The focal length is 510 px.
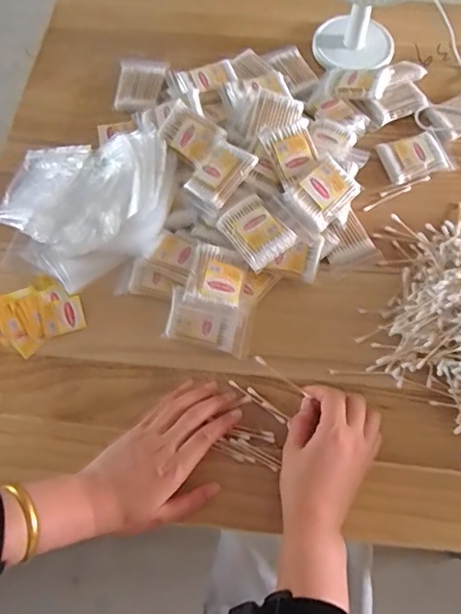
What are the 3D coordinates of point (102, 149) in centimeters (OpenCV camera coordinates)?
(-15.1, -18.7, 61.5)

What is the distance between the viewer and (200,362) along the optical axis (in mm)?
548

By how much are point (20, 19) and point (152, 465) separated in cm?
158.4

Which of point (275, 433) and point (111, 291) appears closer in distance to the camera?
point (275, 433)

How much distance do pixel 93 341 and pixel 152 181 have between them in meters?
0.19

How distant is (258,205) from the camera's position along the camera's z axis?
0.56 metres

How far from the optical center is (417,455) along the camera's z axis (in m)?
0.50

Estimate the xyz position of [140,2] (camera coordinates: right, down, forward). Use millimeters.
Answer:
(-130, -445, 751)

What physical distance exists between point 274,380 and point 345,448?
0.11 meters

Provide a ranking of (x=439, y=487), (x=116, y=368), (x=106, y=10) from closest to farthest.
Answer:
(x=439, y=487) → (x=116, y=368) → (x=106, y=10)

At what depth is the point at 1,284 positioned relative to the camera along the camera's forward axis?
1.929ft

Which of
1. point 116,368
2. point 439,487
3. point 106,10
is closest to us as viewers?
point 439,487

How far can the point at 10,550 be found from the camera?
40.5cm

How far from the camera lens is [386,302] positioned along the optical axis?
1.874 ft

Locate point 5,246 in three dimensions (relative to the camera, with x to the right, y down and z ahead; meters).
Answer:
(-0.258, -0.070, 0.604)

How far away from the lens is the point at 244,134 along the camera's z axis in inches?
23.97

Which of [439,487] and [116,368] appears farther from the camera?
[116,368]

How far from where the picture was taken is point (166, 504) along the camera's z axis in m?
0.46

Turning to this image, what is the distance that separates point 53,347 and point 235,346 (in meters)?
0.19

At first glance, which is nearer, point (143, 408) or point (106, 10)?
point (143, 408)

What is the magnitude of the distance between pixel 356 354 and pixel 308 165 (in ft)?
0.70

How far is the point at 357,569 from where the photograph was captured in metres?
0.55

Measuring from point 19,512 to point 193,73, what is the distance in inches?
21.15
